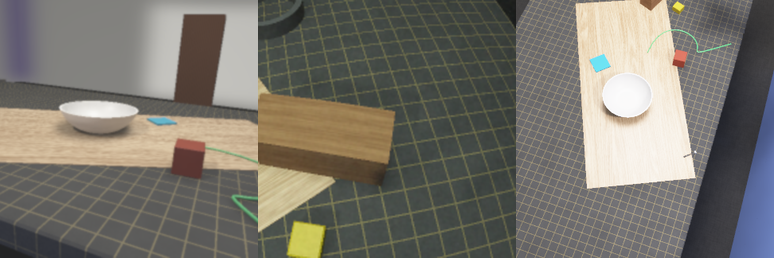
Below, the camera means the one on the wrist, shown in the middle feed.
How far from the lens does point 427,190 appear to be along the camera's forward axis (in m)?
0.283

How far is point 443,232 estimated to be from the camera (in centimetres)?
26.6

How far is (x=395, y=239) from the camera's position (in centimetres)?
25.8

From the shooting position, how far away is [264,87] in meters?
0.319
